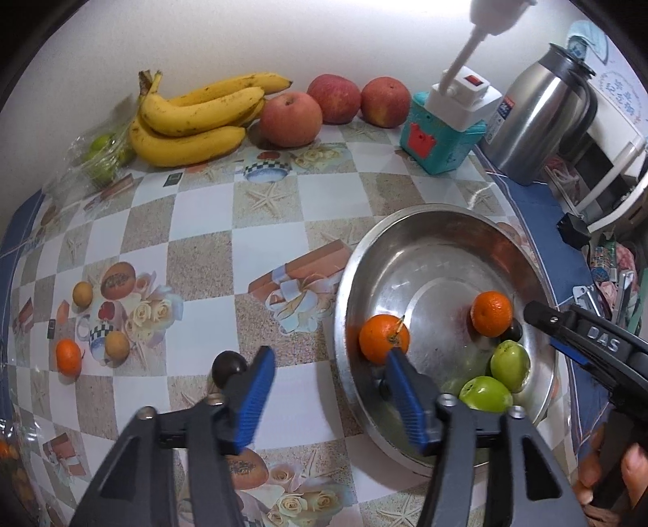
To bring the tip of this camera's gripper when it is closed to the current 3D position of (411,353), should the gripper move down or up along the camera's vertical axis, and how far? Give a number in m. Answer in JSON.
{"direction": "down", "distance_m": 0.020}

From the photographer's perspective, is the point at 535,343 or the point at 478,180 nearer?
the point at 535,343

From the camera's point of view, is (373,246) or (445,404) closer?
(445,404)

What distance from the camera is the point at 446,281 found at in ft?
0.703

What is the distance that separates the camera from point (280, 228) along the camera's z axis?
215mm

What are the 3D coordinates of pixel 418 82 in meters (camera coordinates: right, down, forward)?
(0.153, -0.345, 0.297)

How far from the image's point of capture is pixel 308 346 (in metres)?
0.183

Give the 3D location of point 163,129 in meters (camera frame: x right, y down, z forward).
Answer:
(-0.189, -0.180, 0.197)

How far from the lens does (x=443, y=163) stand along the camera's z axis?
0.814ft

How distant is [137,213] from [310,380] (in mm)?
251

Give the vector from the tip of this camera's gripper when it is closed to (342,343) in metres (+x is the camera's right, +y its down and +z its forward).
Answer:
(0.009, 0.002, 0.022)

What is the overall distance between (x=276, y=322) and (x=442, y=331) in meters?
0.139

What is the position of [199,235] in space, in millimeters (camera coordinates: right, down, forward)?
(-119, -46, 205)

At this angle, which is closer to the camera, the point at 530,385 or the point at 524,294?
the point at 530,385

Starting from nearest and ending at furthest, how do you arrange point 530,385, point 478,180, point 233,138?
point 530,385, point 233,138, point 478,180

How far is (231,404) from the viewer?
0.072m

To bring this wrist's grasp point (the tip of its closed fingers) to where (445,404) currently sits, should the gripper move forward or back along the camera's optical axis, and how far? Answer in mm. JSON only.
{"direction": "back", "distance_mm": 62}

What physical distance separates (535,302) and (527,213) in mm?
220

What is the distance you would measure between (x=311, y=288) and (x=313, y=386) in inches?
3.00

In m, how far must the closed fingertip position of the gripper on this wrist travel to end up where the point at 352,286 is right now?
0.055

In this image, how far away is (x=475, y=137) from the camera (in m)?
0.214

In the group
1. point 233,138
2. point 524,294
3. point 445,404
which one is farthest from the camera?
point 233,138

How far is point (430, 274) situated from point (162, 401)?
25.6 centimetres

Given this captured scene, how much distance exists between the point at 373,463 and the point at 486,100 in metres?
0.353

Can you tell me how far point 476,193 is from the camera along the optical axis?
0.269 m

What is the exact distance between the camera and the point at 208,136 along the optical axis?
0.220 metres

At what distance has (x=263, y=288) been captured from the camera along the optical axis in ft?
0.637
